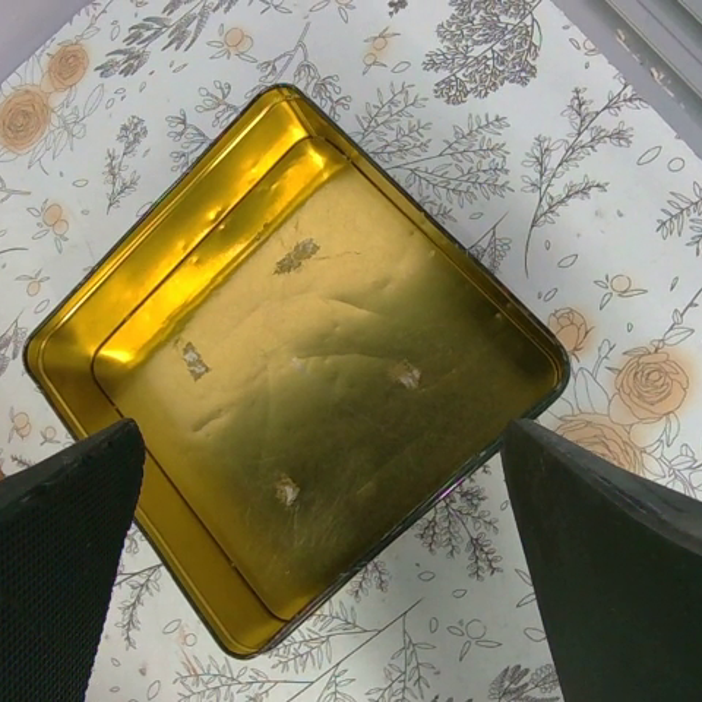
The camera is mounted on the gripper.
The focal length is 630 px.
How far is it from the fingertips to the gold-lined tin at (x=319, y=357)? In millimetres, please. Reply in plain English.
The gap from the gripper tips to the gold-lined tin at (x=319, y=357) is around 146 mm.
